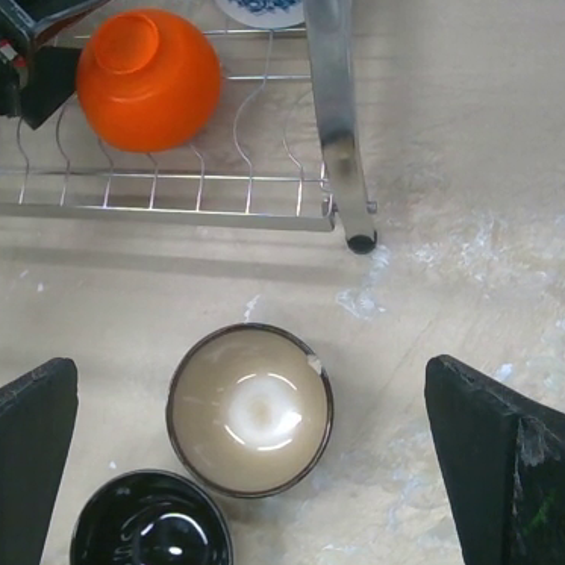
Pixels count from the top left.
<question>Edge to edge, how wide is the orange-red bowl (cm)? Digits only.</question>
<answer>10.4</answer>
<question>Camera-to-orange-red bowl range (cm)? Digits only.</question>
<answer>41.1</answer>
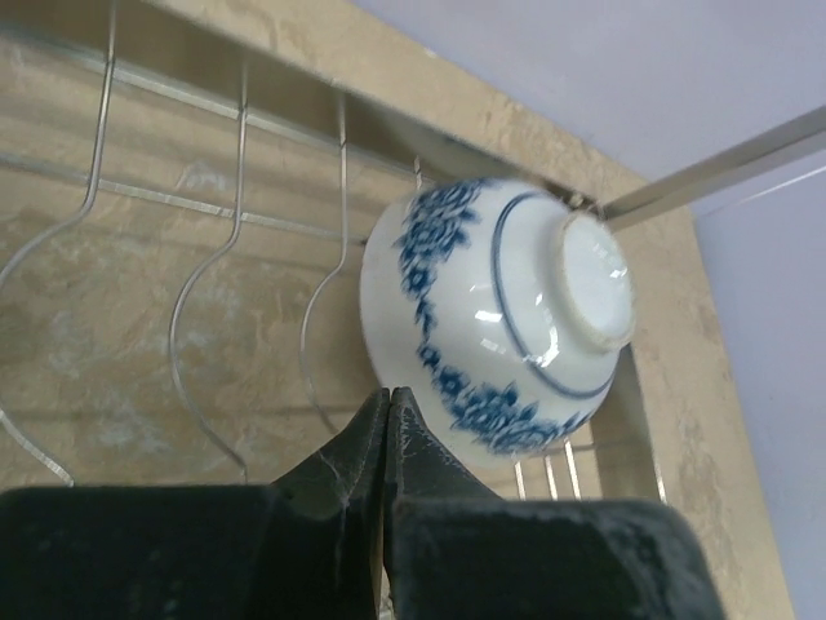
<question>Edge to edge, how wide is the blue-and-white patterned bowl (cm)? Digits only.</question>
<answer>9.7</answer>
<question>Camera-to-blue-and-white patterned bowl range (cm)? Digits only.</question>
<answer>15.5</answer>
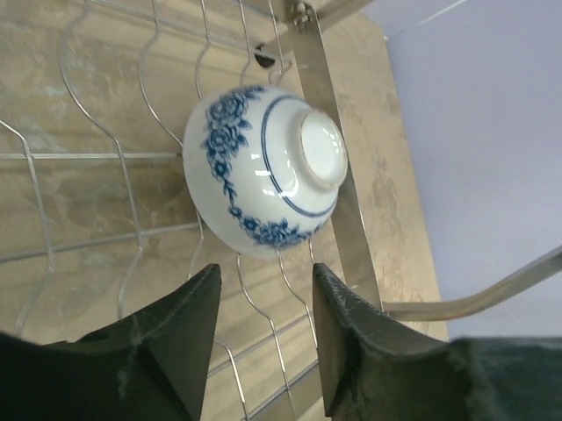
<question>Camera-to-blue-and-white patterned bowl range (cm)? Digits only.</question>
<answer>18.0</answer>
